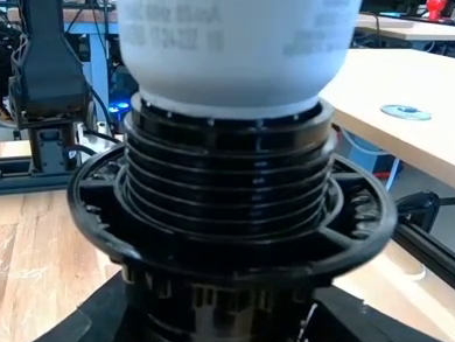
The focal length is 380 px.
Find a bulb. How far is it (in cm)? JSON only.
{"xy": [230, 58], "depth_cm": 5.6}
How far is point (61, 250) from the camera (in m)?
0.360
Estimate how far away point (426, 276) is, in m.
0.360
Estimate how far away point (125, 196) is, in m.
0.075
